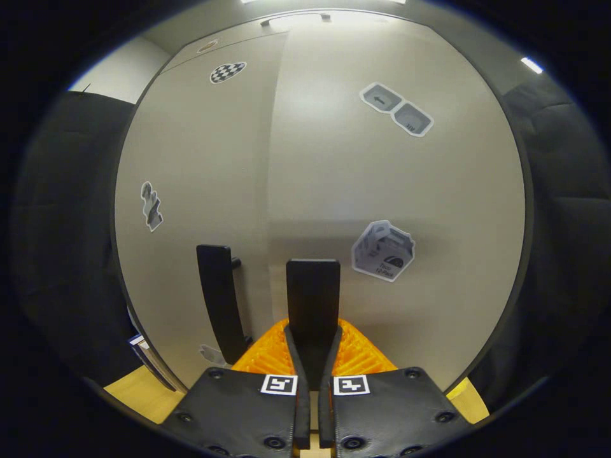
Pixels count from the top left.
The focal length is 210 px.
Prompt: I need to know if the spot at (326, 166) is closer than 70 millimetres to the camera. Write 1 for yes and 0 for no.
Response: 0

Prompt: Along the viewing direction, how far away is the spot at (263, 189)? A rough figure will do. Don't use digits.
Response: one hundred forty-two millimetres

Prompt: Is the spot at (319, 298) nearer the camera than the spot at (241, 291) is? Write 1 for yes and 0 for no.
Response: 1

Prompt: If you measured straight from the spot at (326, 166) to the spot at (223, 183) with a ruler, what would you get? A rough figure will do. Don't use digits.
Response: eighty-one millimetres

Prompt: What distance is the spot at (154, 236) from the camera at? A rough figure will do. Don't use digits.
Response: one hundred sixty-seven millimetres

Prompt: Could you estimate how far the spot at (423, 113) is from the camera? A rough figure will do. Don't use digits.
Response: one hundred seventeen millimetres

